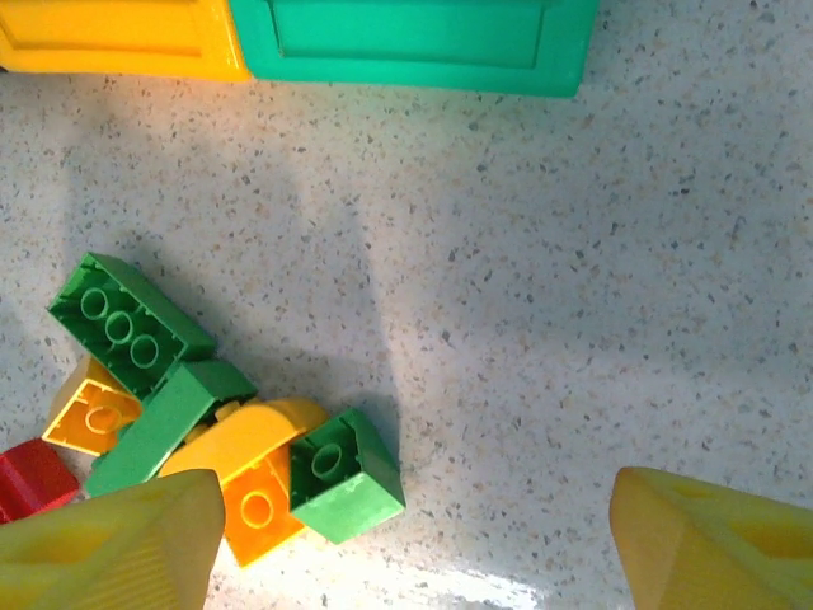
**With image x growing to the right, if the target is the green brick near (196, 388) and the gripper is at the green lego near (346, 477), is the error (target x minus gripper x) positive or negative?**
negative

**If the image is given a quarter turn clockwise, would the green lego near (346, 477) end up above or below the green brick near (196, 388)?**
below

